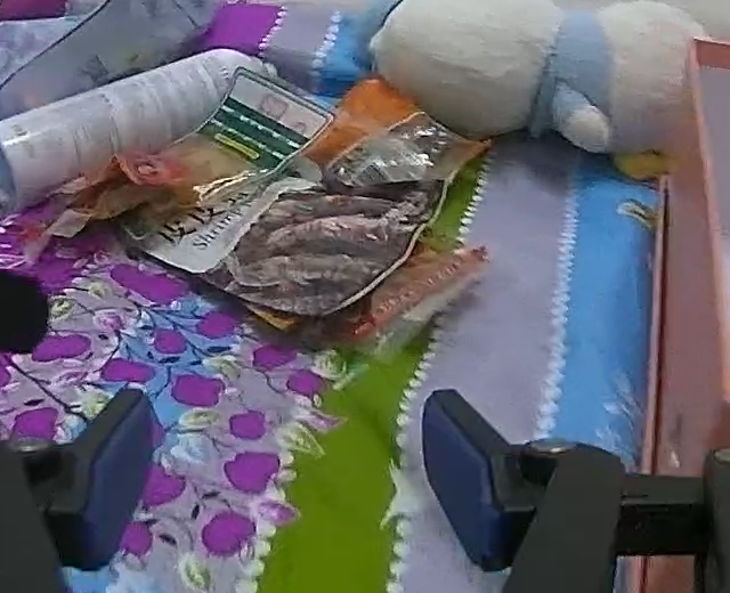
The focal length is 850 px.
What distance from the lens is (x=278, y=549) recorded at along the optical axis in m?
0.288

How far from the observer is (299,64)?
61.7 centimetres

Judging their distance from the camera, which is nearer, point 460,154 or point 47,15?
point 460,154

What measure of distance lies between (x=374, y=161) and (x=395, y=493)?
23.7 centimetres

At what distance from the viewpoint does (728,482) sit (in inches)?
3.39

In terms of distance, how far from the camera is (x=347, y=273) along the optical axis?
412mm

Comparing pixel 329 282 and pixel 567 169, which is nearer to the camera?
pixel 329 282

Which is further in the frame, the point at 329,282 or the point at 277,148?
the point at 277,148

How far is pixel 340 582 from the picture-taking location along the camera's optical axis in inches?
11.03

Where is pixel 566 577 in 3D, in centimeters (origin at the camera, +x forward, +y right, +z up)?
(7.1, 1.8, -2.5)

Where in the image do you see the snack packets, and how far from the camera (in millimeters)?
(306, 233), 437 millimeters

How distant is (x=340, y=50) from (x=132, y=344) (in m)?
0.333

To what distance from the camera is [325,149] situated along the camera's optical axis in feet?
1.641

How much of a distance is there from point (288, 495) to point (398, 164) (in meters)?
0.242

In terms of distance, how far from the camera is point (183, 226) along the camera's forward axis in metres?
0.473

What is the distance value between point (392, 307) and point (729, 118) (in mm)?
217

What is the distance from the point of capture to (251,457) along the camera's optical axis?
0.325 m

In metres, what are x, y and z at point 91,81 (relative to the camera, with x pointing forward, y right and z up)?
(0.525, -0.180, 0.141)
